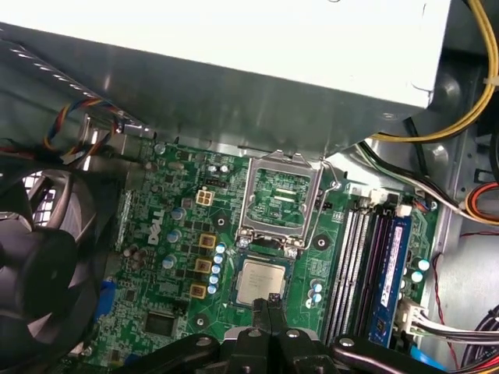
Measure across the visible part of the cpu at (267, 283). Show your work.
Real size ≈ 3.4 cm
Endpoints: (238, 278), (284, 287)
Size in the image = √((284 - 238)² + (287 - 278)²) = 47 px
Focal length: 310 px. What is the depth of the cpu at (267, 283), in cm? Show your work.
Distance from the camera = focal length · real size / size in the image = 310 · 3.4 / 47 = 22.4 cm
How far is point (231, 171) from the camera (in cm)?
22.8
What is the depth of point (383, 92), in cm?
8.6
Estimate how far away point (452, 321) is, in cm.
23.4
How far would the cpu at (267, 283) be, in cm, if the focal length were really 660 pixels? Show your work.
Distance from the camera = focal length · real size / size in the image = 660 · 3.4 / 47 = 47.7 cm
